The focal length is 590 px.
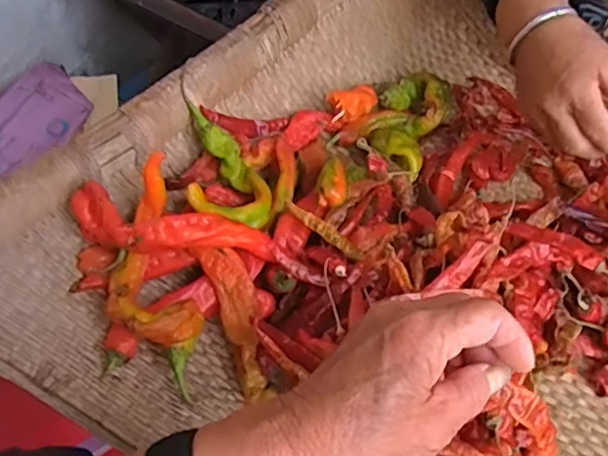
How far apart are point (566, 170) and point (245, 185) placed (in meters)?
0.310

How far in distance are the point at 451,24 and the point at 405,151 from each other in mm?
236

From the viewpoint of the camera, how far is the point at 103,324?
1.394ft

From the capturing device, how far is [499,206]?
0.528 meters

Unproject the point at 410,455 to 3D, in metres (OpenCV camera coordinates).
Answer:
(0.046, 0.098, 0.252)

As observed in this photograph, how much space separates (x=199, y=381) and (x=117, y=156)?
18.4cm

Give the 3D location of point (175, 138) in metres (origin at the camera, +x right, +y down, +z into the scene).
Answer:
(-0.107, -0.074, 0.492)

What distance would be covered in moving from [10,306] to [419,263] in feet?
0.946

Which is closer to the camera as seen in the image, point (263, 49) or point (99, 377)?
point (99, 377)

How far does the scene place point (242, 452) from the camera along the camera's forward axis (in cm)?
24.7

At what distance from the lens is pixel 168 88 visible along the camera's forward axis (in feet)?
1.568

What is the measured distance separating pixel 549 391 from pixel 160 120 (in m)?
0.367

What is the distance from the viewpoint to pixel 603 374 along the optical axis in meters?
0.447

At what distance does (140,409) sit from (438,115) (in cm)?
39.5

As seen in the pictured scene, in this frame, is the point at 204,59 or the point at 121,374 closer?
the point at 121,374

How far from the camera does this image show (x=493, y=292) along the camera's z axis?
0.428 m

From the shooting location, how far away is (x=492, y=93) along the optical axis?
25.89 inches

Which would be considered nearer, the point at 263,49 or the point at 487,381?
the point at 487,381

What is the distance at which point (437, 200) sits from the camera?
1.724ft

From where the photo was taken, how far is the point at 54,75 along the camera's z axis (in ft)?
2.810

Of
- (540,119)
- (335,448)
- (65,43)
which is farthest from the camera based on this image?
(65,43)

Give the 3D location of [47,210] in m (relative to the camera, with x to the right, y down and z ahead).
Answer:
(-0.188, -0.013, 0.428)

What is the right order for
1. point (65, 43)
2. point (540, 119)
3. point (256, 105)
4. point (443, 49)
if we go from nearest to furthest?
point (540, 119) < point (256, 105) < point (443, 49) < point (65, 43)
